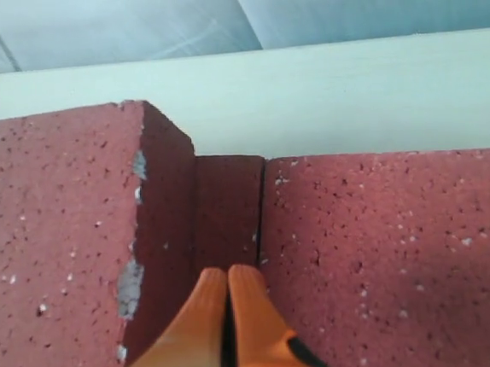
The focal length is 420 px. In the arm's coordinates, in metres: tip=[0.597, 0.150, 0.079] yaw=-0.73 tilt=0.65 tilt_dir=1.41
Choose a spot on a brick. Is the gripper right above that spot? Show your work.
Brick: pixel (49, 215)
Spot straight below the gripper: (278, 289)
Error right in the image ≈ -0.073 m
Error up in the image ≈ 0.026 m
Image right, in the arm's axes = (cos(yaw), sin(yaw)) = (cos(-0.73), sin(-0.73)) = (0.745, -0.667)
Image up, in the arm's axes = (-sin(yaw), cos(yaw)) = (0.667, 0.745)
Move = error right × image right + error up × image up = -0.073 × (0.745, -0.667) + 0.026 × (0.667, 0.745) = (-0.037, 0.068) m
New position = tip + move = (0.597, 0.150) + (-0.037, 0.068) = (0.560, 0.218) m
Distance to move = √((-0.037)² + 0.068²) = 0.077 m
Lined up (within 0.02 m)? 0.077 ≥ 0.02, so no
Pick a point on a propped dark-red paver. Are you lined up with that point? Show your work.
Propped dark-red paver: pixel (383, 255)
Spot straight below the gripper: (278, 289)
Error right in the image ≈ 0.040 m
Error up in the image ≈ 0.015 m
Image right, in the arm's axes = (cos(yaw), sin(yaw)) = (cos(-0.73), sin(-0.73)) = (0.745, -0.667)
Image up, in the arm's axes = (-sin(yaw), cos(yaw)) = (0.667, 0.745)
Move = error right × image right + error up × image up = 0.040 × (0.745, -0.667) + 0.015 × (0.667, 0.745) = (0.040, -0.016) m
New position = tip + move = (0.597, 0.150) + (0.040, -0.016) = (0.637, 0.134) m
Distance to move = √(0.040² + (-0.016)²) = 0.043 m
Lined up (within 0.02 m)? 0.043 ≥ 0.02, so no
